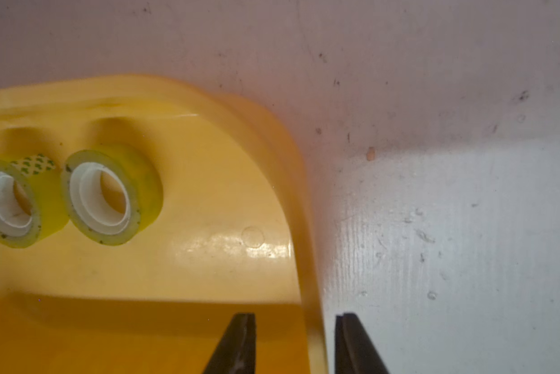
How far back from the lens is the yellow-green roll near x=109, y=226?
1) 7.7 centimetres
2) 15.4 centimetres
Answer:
2) 15.4 centimetres
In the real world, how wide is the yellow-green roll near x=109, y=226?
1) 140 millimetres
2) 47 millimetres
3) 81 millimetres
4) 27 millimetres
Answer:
2) 47 millimetres
